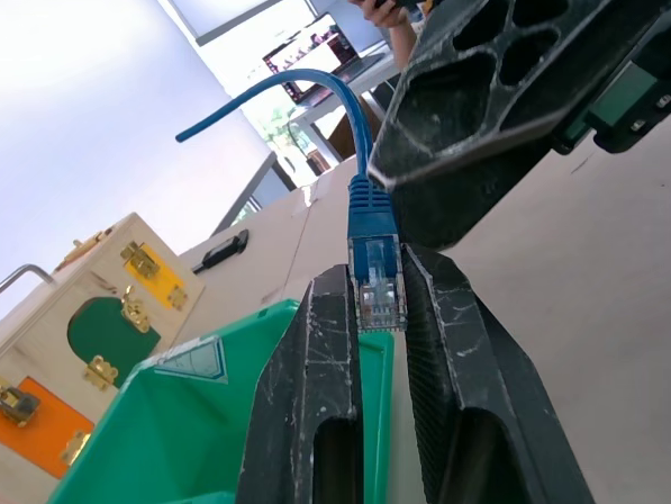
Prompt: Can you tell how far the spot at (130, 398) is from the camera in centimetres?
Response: 29.7 centimeters.

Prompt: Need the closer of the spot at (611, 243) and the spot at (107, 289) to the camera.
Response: The spot at (611, 243).

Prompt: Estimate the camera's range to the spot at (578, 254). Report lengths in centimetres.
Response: 26.1 centimeters.

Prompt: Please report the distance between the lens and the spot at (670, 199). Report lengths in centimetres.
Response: 25.2 centimeters.

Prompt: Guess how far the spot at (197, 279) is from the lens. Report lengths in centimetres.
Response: 61.7 centimeters.

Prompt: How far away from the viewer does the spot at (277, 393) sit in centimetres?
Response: 6.2 centimeters.

